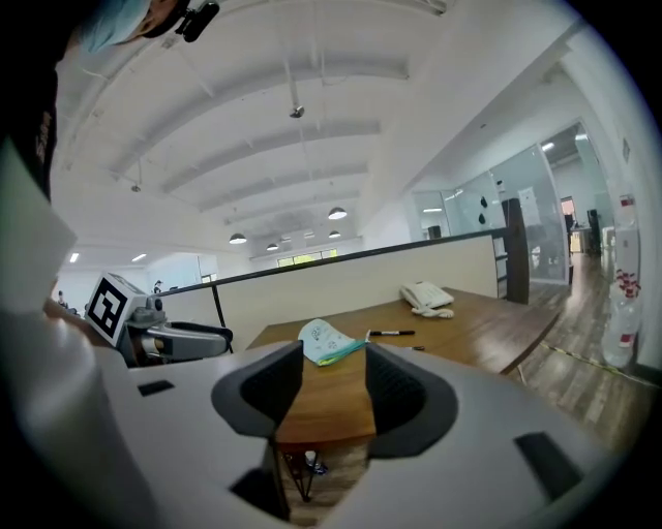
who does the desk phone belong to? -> can't tell from the photo
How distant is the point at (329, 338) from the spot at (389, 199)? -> The direct distance between the spot at (389, 199) and the point at (329, 338) works out to 3.95 metres.
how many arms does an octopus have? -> An octopus has eight arms.
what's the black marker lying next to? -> It's next to the paper with writing or drawings on it.
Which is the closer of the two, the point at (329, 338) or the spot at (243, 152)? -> The nearer to the camera, of the point at (329, 338) and the spot at (243, 152), is the point at (329, 338).
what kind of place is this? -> an open-plan office
